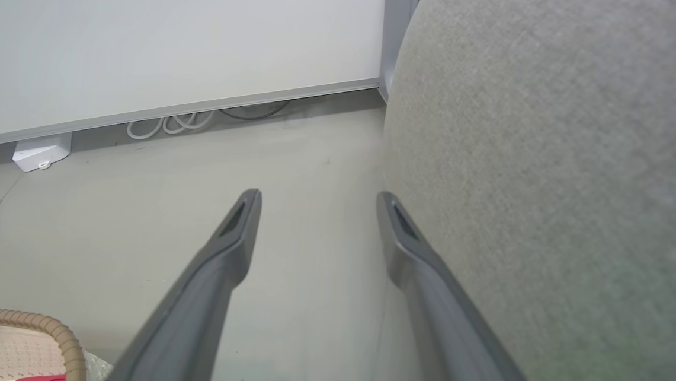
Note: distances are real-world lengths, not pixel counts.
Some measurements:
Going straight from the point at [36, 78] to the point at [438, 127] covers 60.8 centimeters.
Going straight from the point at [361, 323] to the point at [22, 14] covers 61.2 centimeters.
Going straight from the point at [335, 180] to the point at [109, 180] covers 40.7 centimeters.
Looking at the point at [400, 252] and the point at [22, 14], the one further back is the point at [22, 14].
